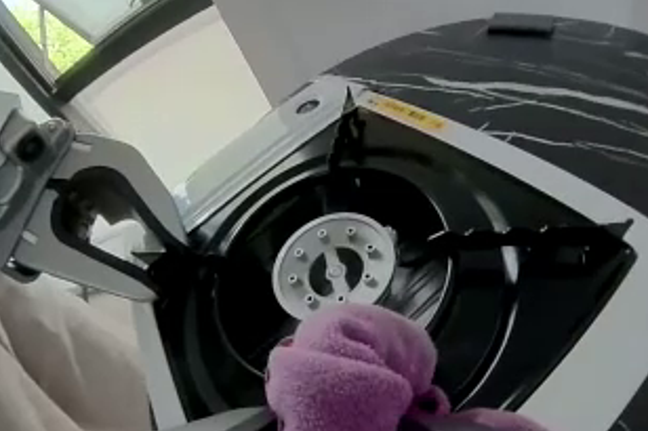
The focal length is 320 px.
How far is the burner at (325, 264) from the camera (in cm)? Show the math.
True size ≈ 6.9 cm
Endpoints: (272, 277), (395, 249)
Size in pixels = √((395 - 272)² + (277 - 249)²) = 126 px
Distance from the camera = focal length × true size / size in pixels = 320 × 6.9 / 126 = 17.5 cm
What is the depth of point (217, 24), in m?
0.876
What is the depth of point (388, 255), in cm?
15.8
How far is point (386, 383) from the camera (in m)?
0.084
